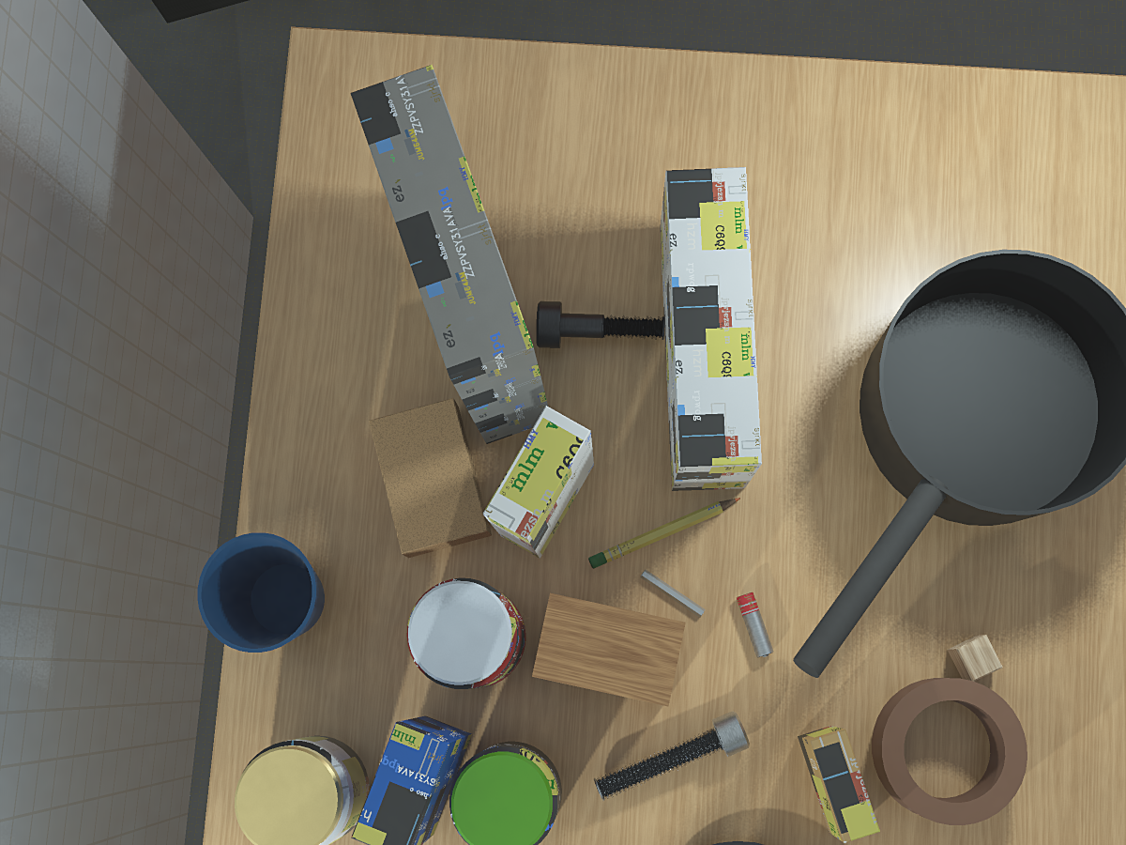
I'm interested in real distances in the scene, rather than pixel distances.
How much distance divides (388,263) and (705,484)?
32.4 cm

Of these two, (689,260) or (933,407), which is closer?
(689,260)

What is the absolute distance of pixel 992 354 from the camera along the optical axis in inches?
50.18

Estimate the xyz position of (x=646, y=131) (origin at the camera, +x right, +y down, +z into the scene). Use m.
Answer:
(0.070, -0.244, 1.319)

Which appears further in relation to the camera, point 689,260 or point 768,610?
point 768,610

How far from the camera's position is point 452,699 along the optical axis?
1.249 metres

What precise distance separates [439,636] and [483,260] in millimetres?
282

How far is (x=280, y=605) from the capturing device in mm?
1261

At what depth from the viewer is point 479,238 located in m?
1.005

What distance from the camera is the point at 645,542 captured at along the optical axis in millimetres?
1254

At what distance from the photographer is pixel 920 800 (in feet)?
3.865

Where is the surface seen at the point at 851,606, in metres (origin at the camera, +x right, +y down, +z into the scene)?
(0.205, 0.131, 1.116)

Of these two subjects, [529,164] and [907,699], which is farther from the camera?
[529,164]

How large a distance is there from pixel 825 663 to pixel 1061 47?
3.872 ft

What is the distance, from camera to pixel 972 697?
46.80 inches

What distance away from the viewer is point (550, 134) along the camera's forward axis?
4.334 ft

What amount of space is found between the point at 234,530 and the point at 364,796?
77.1 cm
